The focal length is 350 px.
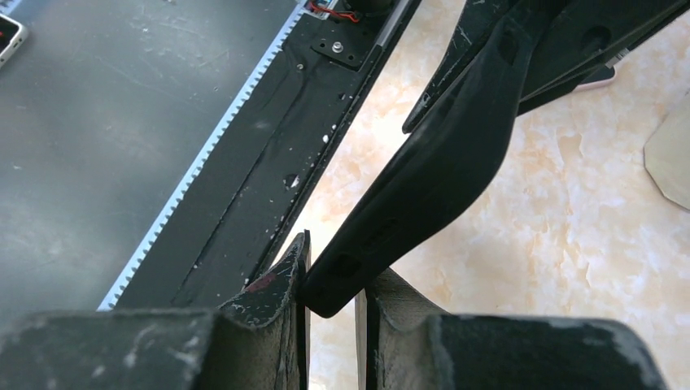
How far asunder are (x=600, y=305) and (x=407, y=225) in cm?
40.1

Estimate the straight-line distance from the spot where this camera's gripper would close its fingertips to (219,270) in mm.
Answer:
275

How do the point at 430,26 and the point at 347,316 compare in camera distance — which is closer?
the point at 347,316

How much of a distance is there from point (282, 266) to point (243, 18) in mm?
452

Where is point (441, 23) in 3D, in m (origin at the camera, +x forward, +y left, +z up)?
(0.460, -0.126, 0.229)

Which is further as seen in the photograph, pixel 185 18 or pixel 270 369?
pixel 185 18

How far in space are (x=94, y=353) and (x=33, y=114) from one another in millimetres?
551

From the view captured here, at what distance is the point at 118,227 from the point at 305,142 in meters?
0.233

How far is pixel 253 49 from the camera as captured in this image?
450 mm

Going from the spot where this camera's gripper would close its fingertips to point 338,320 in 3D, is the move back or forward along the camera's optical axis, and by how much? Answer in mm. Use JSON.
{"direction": "forward", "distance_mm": 222}

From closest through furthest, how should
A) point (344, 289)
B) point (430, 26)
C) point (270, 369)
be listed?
point (270, 369) < point (344, 289) < point (430, 26)

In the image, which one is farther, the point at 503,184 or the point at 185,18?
the point at 185,18

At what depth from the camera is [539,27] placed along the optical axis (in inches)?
4.39

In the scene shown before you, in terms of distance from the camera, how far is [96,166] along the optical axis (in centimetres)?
41.3

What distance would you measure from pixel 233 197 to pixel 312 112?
0.453 ft

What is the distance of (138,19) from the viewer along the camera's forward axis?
1.521 ft

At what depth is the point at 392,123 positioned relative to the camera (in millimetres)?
426

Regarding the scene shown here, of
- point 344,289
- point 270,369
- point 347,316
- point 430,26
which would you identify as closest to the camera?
point 270,369

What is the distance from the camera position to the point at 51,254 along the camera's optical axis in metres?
0.388

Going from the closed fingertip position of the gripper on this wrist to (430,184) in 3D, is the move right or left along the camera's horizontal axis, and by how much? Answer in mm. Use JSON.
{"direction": "right", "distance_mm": 21}

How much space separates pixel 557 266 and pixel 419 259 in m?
0.150

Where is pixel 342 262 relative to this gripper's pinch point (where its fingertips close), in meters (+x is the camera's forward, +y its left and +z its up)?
(-0.061, -0.003, 0.004)

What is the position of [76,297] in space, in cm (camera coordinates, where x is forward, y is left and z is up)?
(37.7, 29.2, -10.9)

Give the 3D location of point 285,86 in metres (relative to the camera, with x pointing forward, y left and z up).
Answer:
(0.433, 0.074, 0.137)

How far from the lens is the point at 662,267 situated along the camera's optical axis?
375mm

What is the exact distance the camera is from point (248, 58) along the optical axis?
0.447m

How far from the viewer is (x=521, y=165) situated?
1.338 ft
